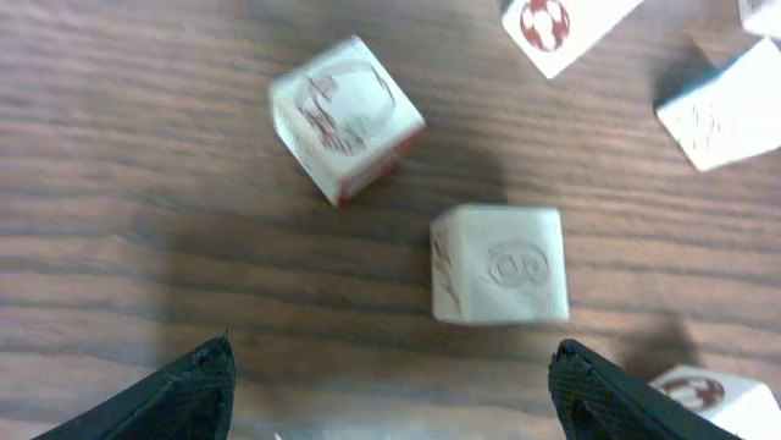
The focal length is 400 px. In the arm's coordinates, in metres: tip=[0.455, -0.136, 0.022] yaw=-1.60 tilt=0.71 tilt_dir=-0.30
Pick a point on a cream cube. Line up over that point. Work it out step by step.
Cream cube: pixel (500, 263)
Spot straight below the gripper: (368, 348)
Error right in the image ≈ 0.030 m
Error up in the image ≈ 0.025 m
Image right, in the arm's axes = (cos(yaw), sin(yaw)) = (cos(-1.60), sin(-1.60)) = (-0.029, -1.000)
Image up, in the arm's axes = (-sin(yaw), cos(yaw)) = (1.000, -0.029)
Move = error right × image right + error up × image up = 0.030 × (-0.029, -1.000) + 0.025 × (1.000, -0.029) = (0.024, -0.031) m
Target = tip + move = (0.455, -0.136) + (0.024, -0.031) = (0.479, -0.167) m
Length of the move = √(0.024² + (-0.031)²) = 0.039 m
Lined up to begin with (within 0.02 m)? 0.039 ≥ 0.02, so no
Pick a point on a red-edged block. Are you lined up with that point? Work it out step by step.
Red-edged block: pixel (348, 117)
Spot straight below the gripper: (368, 348)
Error right in the image ≈ -0.012 m
Error up in the image ≈ 0.062 m
Image right, in the arm's axes = (cos(yaw), sin(yaw)) = (cos(-1.60), sin(-1.60)) = (-0.029, -1.000)
Image up, in the arm's axes = (-sin(yaw), cos(yaw)) = (1.000, -0.029)
Move = error right × image right + error up × image up = -0.012 × (-0.029, -1.000) + 0.062 × (1.000, -0.029) = (0.062, 0.010) m
Target = tip + move = (0.455, -0.136) + (0.062, 0.010) = (0.517, -0.126) m
Length of the move = √(0.062² + 0.010²) = 0.063 m
Lined up (within 0.02 m)? 0.063 ≥ 0.02, so no
